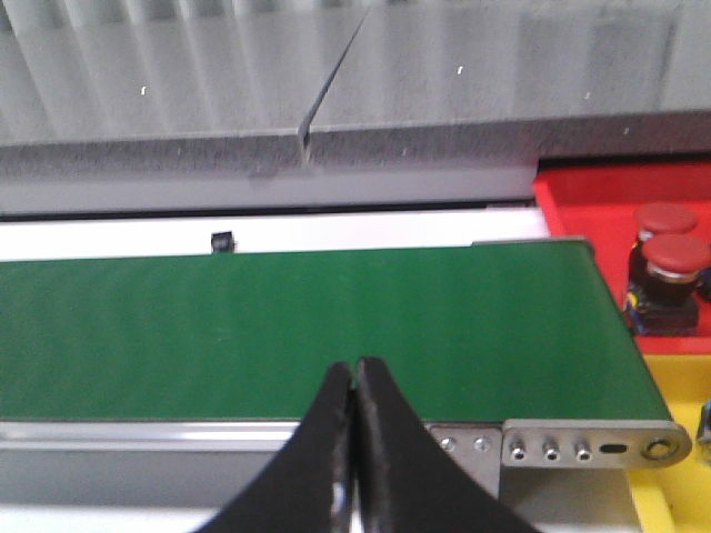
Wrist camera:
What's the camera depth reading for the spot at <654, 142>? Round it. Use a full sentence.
The z-distance from the camera to the spot at <654, 142> is 49 cm.

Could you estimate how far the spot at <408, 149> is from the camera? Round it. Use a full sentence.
The spot at <408, 149> has a depth from the camera of 52 cm.

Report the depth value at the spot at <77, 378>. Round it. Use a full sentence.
The spot at <77, 378> is at a depth of 30 cm.

